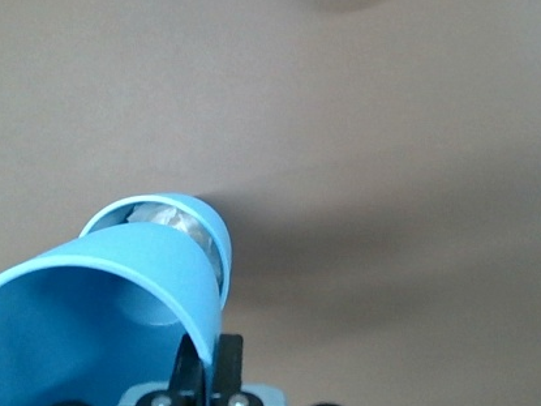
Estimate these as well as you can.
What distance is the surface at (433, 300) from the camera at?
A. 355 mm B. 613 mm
A
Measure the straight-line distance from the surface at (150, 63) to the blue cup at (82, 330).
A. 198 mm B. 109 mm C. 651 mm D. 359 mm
A
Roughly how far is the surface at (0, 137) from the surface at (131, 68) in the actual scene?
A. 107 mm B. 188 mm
A
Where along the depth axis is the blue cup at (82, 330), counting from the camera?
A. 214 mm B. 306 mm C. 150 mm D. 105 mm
A
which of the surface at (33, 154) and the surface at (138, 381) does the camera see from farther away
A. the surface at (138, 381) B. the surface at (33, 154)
B
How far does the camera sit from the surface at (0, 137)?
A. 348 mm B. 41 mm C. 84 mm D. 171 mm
A
